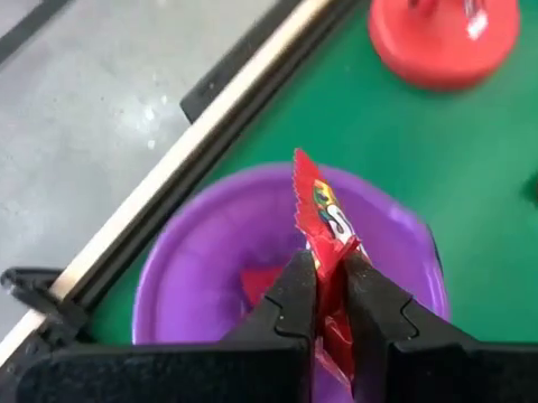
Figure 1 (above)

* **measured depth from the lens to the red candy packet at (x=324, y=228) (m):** 0.098
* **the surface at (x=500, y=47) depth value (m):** 0.333
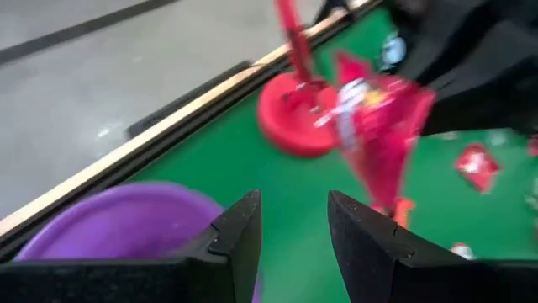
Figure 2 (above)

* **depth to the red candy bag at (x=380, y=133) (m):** 0.127
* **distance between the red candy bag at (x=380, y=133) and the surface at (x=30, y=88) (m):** 1.549
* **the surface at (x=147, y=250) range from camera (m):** 0.292
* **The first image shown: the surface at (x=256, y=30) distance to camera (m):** 0.751
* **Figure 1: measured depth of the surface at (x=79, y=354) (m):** 0.036
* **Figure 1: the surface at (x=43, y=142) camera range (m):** 1.260
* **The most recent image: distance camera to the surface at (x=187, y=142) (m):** 0.385
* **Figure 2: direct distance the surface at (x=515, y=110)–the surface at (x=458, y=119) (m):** 0.023
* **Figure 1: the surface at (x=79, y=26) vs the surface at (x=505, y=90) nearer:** surface at (x=505, y=90)
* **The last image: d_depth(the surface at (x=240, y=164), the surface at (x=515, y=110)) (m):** 0.260
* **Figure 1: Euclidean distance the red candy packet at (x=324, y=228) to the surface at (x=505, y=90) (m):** 0.359
